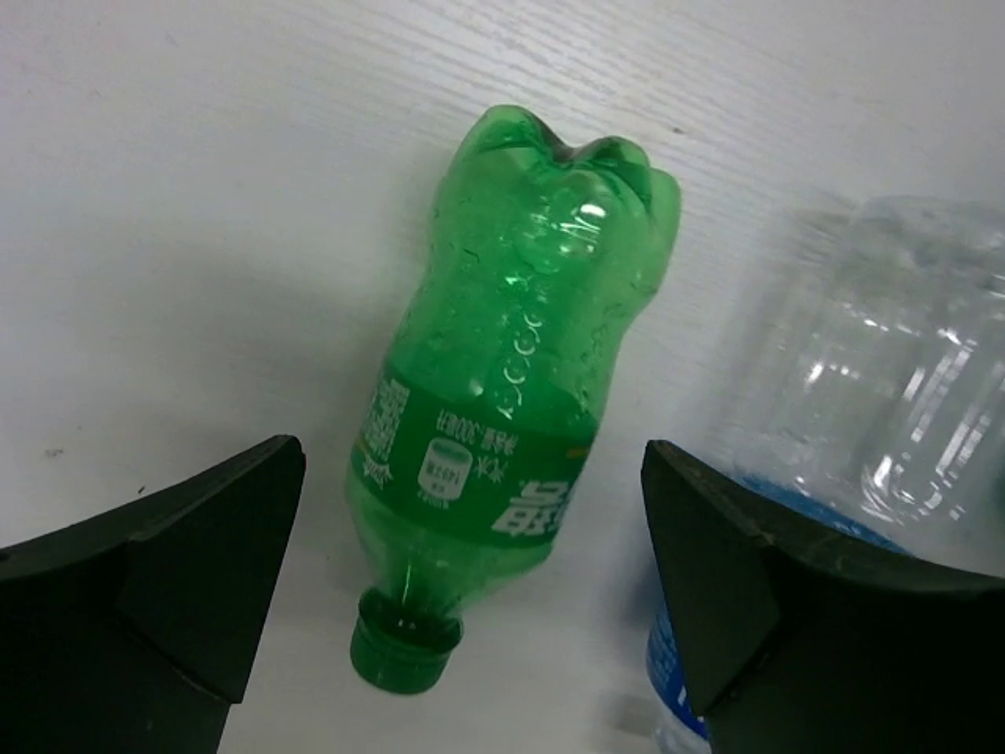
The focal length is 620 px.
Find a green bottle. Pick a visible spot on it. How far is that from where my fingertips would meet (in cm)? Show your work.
Where the fingertips would meet: pixel (468, 452), depth ≈ 14.9 cm
Green bottle: pixel (503, 424), depth ≈ 13.8 cm
Forward = object depth − fingertip depth = 13.8 − 14.9 = -1.1 cm
Right of the fingertips ≈ 0.8 cm
Down from the fingertips ≈ -0.7 cm
Distance = √(forward² + right² + down²) = √((-1.1)² + 0.8² + (-0.7)²) = 1.5 cm
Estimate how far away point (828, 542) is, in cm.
8.5
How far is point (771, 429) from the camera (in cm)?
20.9
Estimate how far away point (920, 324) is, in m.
0.203
